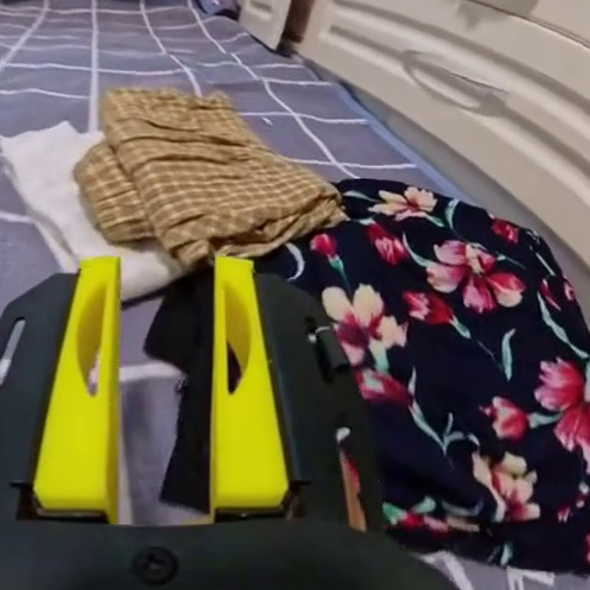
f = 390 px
What is the depth value of point [304, 112]? Use inches. 30.2in
What is the depth value of point [479, 293]? Use inches. 13.6in
What is the depth value of point [191, 467]? Use inches. 9.1in
